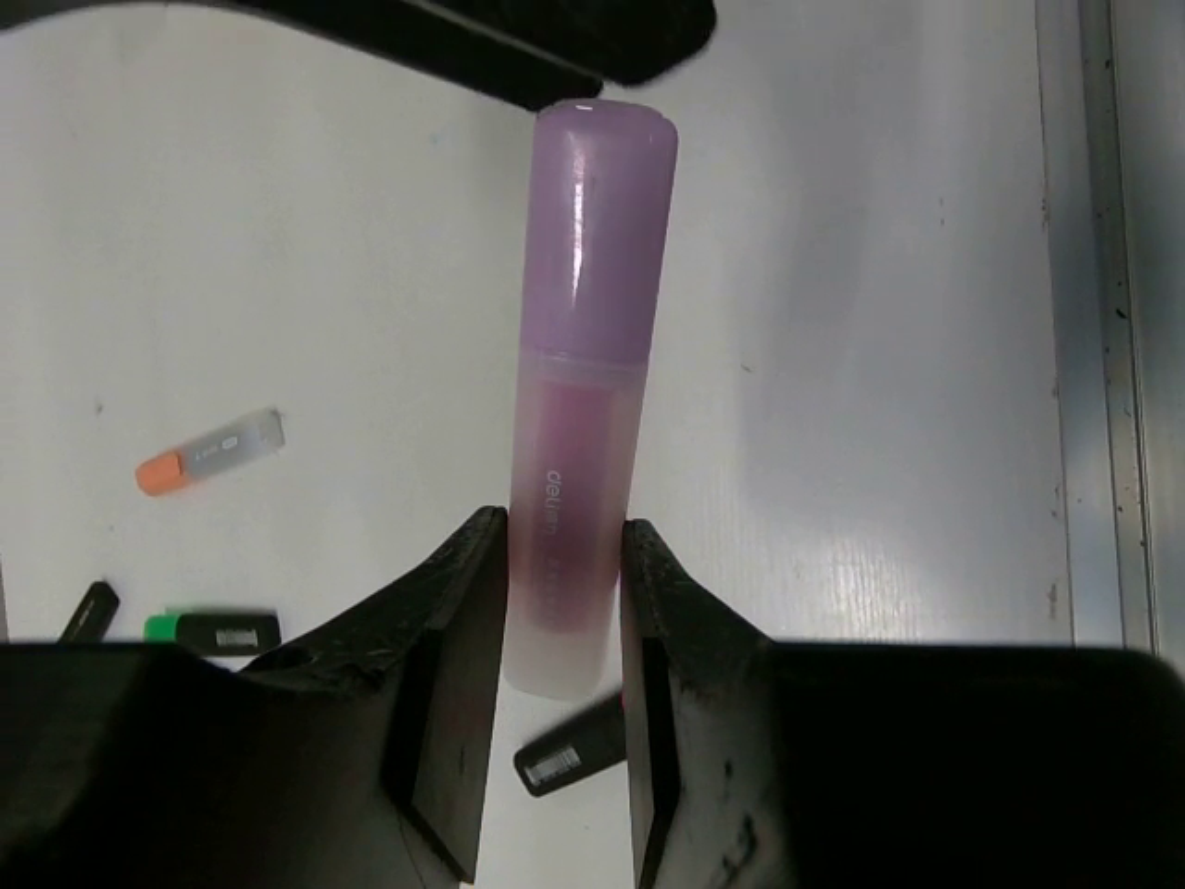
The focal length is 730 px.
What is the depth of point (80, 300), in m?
0.488
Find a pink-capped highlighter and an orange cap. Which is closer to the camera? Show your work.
Pink-capped highlighter: at (602, 165), depth: about 11.1 cm
Orange cap: at (162, 473), depth: about 44.1 cm
Comparison: 11.1 < 44.1
Closer: pink-capped highlighter
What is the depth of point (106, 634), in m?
0.499
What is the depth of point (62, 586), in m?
0.519
